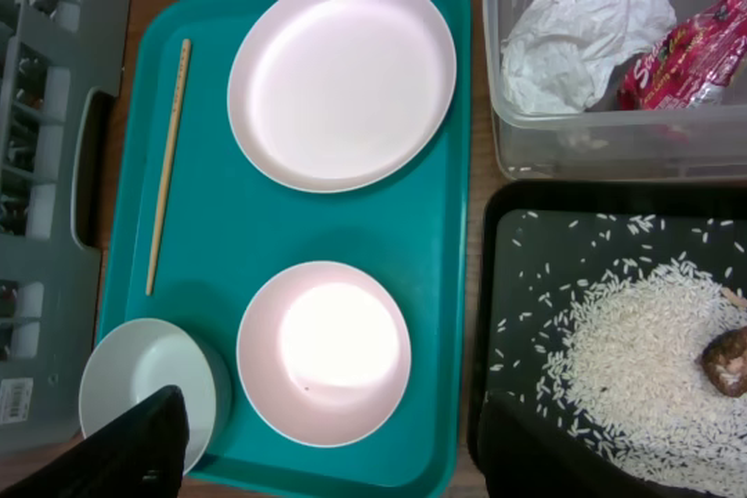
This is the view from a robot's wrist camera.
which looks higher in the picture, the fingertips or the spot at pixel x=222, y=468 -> The fingertips
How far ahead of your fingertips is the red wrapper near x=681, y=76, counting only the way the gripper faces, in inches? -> 9.3 in
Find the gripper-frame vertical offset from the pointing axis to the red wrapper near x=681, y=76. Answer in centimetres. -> 5.2 cm up
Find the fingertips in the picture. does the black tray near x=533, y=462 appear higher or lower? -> Lower
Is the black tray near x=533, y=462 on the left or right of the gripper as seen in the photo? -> Right
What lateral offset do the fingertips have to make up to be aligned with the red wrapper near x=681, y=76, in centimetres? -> 22.5 cm to the right
